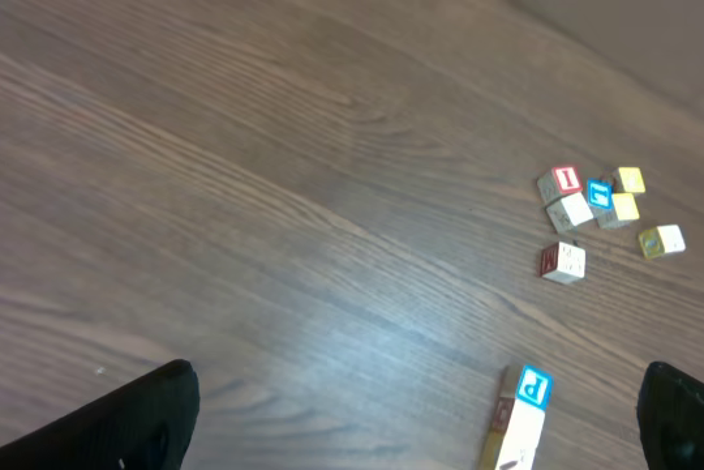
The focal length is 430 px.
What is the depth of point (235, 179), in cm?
37.6
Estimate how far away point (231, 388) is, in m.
0.326
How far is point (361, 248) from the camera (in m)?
0.390
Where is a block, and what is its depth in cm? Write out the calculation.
Location: (516, 426)
Edge pixels: (494, 414), (541, 428)
Apparent span = √((541 − 494)² + (428 − 414)²) = 49 px
Actual span ≈ 4.1 cm
Distance from the camera = focal length × actual span ÷ apparent span = 430 × 4.1 ÷ 49 = 36.0 cm
